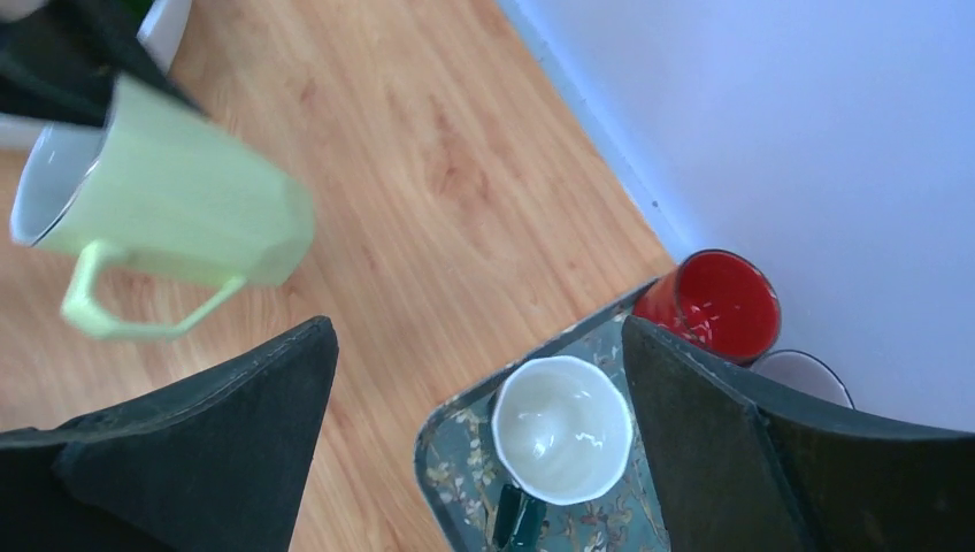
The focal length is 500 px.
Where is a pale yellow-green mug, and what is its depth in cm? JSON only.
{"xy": [151, 196], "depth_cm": 19.6}
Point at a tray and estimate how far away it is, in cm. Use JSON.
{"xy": [614, 523], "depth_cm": 37.7}
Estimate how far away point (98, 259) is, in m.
0.190
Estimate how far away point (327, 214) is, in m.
0.429
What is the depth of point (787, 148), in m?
0.372
